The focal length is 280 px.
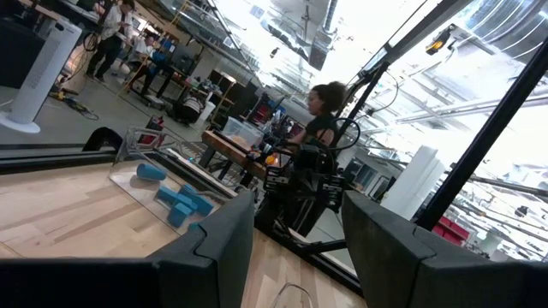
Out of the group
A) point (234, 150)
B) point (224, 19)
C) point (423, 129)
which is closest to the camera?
point (234, 150)

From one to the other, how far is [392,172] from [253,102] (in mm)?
2740

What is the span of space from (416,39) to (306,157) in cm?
229.6

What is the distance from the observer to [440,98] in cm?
407.4

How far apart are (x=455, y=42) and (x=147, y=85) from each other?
479.4 cm

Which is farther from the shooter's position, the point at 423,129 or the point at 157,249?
the point at 423,129

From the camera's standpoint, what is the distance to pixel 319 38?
4573 millimetres

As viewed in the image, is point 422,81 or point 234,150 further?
point 422,81

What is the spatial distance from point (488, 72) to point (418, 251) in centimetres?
414.3

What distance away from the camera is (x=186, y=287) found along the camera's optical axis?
0.137 ft

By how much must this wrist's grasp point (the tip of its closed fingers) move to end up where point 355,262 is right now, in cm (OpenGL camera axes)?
(1.7, -1.6, 1.7)

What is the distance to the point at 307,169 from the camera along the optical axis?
0.599 meters

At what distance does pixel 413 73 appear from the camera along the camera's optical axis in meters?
3.797

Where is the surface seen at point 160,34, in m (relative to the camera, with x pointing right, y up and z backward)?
(-2.023, 2.141, -4.834)

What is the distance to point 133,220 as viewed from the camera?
18.19 inches

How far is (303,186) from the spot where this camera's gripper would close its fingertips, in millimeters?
476

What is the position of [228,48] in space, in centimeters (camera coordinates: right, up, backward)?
(-89.2, 202.8, -518.2)

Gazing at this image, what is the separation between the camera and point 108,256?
1.183 feet

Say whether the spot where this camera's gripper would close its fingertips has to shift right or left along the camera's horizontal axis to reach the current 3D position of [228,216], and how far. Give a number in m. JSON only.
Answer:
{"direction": "left", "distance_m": 0.024}

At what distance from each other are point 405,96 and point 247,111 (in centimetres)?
270.3

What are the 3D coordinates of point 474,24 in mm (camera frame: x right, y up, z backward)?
(1568, 1043, -2162)

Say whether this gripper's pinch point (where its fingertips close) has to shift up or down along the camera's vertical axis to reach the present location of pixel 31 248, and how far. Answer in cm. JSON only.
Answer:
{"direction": "down", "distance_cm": 8.3}

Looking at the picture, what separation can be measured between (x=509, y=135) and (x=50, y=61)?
16.890ft

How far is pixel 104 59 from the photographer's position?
4266 millimetres

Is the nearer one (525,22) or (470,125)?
(525,22)

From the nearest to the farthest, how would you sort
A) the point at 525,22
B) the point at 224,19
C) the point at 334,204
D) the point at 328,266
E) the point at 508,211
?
the point at 334,204
the point at 328,266
the point at 525,22
the point at 508,211
the point at 224,19

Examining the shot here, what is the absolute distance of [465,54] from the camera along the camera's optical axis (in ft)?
10.587
